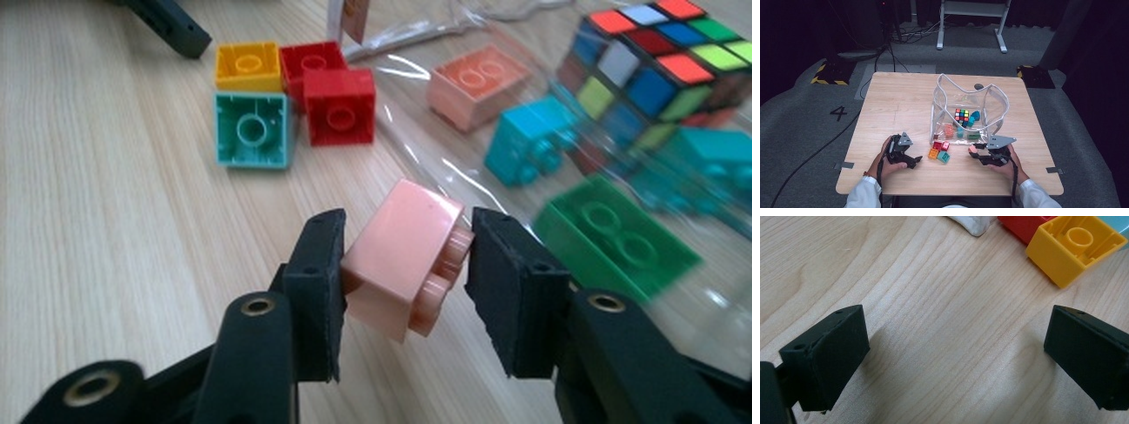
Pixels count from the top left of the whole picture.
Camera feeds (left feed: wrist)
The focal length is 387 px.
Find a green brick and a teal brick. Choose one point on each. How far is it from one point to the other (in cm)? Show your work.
Green brick: at (615, 235), depth ≈ 14.0 cm
Teal brick: at (252, 130), depth ≈ 17.5 cm
Difference across the image ≈ 15.1 cm
Depth difference = 17.5 − 14.0 = 3.5 cm
Distance = √(difference across the image² + depth difference²) = √(15.1² + 3.5²) = 15.5 cm
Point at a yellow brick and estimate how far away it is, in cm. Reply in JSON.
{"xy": [249, 66], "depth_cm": 20.0}
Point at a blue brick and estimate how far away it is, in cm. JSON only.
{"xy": [534, 134], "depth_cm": 15.8}
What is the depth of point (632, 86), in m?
0.155
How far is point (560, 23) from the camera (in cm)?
27.2
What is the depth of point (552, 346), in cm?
7.4
